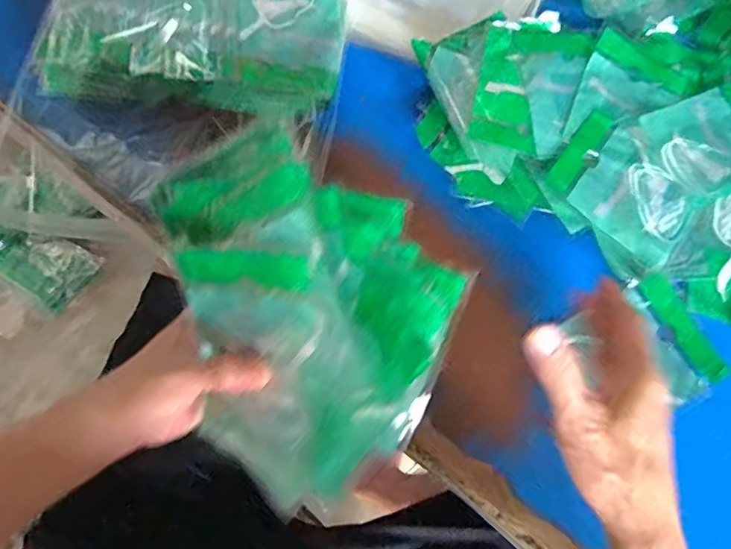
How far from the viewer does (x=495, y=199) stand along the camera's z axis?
0.496m

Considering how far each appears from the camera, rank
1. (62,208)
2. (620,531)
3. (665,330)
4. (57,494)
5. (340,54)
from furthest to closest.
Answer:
(62,208) → (340,54) → (665,330) → (57,494) → (620,531)

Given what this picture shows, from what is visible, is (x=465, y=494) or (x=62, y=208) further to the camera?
(x=62, y=208)

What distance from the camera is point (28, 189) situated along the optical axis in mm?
1191

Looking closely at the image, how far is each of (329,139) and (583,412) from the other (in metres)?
0.312

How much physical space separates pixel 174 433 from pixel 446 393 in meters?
0.205

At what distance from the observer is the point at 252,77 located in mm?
479

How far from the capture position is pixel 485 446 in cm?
42.3

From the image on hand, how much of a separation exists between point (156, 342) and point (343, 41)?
33.1cm

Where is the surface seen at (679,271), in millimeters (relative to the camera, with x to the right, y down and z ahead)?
(274, -2, 478)

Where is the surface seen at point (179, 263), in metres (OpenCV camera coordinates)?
(-0.119, -0.007, 0.349)

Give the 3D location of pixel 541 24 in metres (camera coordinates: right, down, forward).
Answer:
(0.170, -0.241, 0.529)

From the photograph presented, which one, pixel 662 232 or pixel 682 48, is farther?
pixel 682 48

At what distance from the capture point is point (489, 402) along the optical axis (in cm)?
42.8

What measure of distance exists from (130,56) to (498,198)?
345 millimetres

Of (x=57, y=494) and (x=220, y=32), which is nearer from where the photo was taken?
(x=57, y=494)

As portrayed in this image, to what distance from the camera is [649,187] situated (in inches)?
19.40

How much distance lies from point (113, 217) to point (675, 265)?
1.142 m

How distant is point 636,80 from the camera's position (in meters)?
0.533

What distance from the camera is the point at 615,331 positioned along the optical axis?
1.165 ft

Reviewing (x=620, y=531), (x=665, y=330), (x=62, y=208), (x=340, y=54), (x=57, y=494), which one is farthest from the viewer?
(x=62, y=208)

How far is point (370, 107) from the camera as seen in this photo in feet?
1.673

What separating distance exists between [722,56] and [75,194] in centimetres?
122.0
